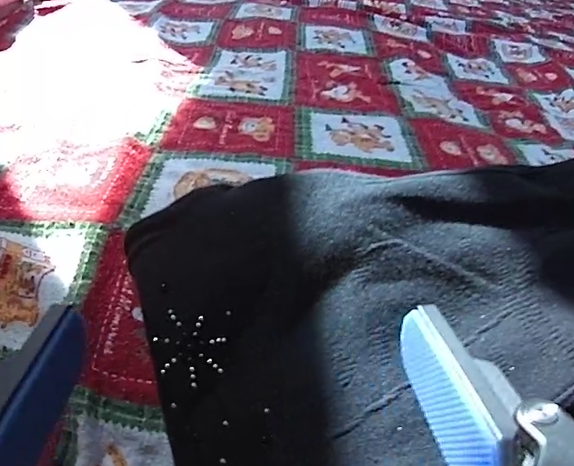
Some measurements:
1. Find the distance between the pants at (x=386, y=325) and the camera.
Somewhere near 20.1 centimeters.
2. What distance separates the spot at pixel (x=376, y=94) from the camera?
It's roughly 45.7 centimeters from the lens.
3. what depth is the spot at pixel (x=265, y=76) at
Its depth is about 47.8 centimeters.
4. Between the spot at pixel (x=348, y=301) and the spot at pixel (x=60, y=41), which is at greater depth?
That would be the spot at pixel (x=60, y=41).
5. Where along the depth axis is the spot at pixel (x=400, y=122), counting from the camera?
I'd estimate 40.9 centimeters.
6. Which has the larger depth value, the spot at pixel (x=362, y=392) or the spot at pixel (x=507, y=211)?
The spot at pixel (x=507, y=211).
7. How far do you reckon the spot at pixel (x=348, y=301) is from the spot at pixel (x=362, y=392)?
My estimate is 4.0 centimeters.
